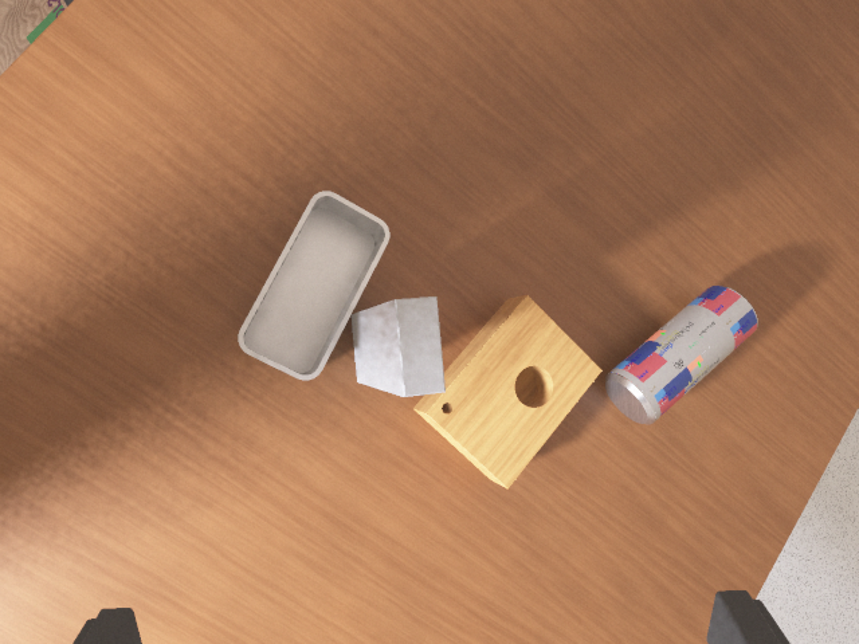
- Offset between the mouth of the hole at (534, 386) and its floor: 3.1 cm
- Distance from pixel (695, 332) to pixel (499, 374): 17.1 cm
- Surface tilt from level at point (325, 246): 0 degrees
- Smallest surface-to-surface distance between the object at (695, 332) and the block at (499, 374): 1.6 cm
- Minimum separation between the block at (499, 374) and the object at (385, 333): 3.2 cm
